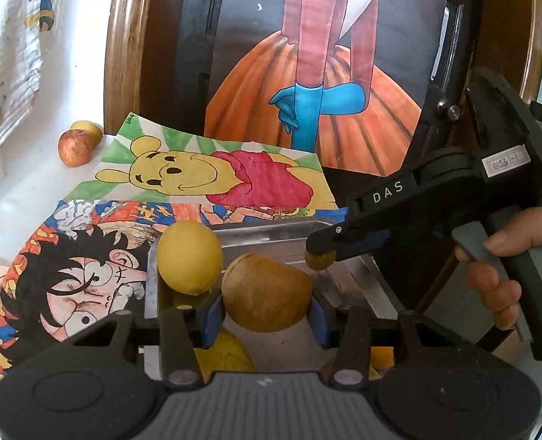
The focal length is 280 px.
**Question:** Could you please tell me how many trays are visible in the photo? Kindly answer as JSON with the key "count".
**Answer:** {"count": 1}

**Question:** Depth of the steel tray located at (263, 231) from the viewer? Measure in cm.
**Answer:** about 28.2 centimeters

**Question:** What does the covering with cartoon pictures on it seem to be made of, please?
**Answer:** Printed fabric

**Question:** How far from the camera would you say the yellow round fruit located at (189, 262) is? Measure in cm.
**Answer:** about 19.5 centimeters

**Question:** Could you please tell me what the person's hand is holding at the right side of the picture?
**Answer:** It is a black handheld device that looks like a power drill.

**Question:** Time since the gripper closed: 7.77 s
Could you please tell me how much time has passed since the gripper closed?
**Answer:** 7.77 s

